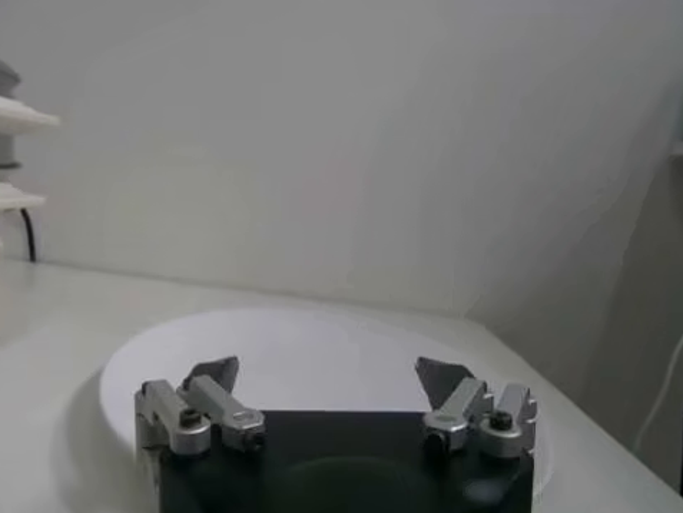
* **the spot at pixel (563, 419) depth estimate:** 42.7 centimeters
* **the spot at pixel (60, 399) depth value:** 31.5 centimeters
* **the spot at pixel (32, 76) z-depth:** 57.8 centimeters
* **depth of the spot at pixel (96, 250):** 63.4 centimeters
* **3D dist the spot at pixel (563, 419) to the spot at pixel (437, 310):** 28.6 centimeters
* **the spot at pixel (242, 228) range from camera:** 64.6 centimeters
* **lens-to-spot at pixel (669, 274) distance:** 72.3 centimeters
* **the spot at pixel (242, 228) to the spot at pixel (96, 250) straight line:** 20.9 centimeters
